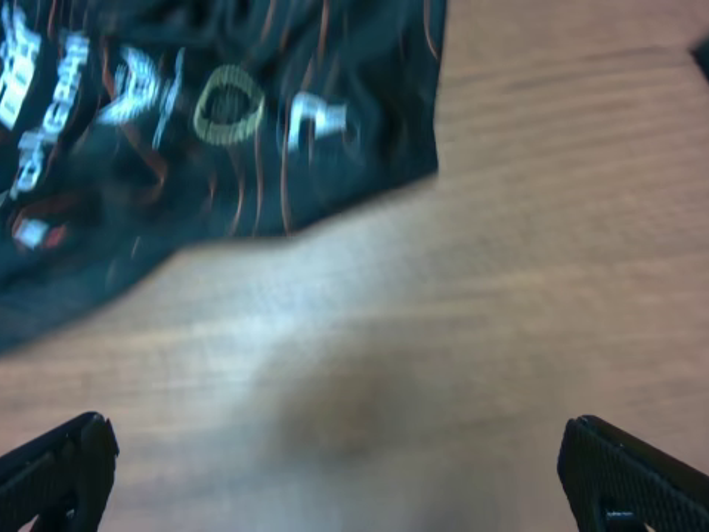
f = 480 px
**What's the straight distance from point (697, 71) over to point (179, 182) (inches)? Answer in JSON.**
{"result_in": 12.0}

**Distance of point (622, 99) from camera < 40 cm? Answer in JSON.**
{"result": true}

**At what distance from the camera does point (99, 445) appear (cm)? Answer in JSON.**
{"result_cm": 8.8}

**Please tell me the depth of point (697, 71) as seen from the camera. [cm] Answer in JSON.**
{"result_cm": 28.4}

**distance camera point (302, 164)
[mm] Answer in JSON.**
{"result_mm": 263}

